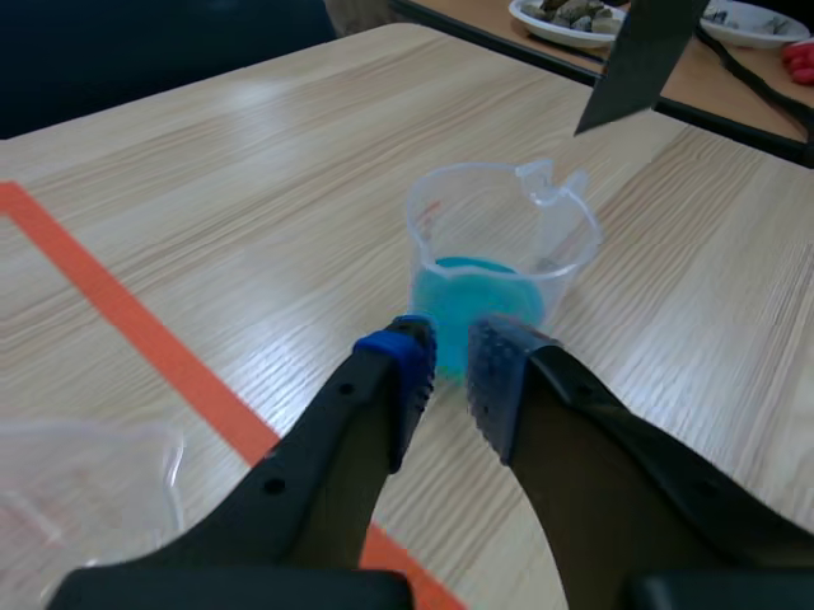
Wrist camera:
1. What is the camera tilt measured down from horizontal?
47 deg
